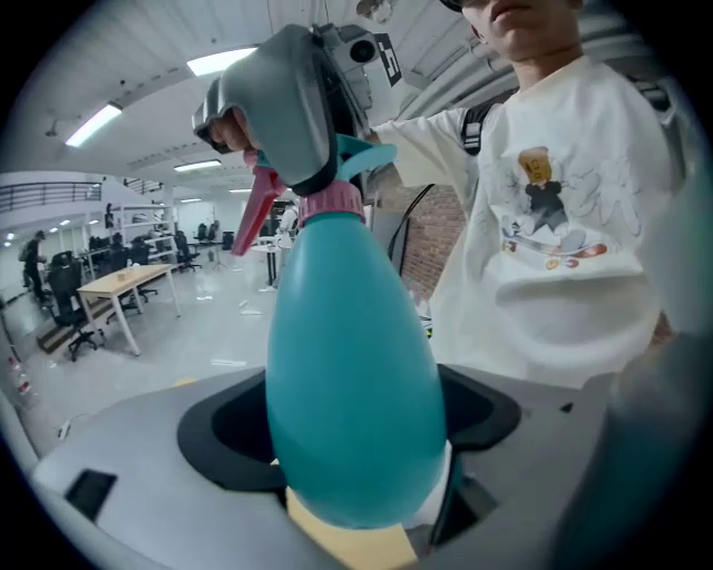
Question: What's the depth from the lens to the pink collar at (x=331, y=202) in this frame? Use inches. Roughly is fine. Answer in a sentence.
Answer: The camera sees the pink collar at (x=331, y=202) at a depth of 3 in.

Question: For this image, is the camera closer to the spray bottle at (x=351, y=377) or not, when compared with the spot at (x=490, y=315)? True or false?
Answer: true

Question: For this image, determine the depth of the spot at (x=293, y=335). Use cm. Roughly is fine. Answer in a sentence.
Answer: Measured from the camera, the spot at (x=293, y=335) is 7 cm away.

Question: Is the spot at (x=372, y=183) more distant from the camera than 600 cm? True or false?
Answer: false

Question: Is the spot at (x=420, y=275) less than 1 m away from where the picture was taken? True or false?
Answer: false

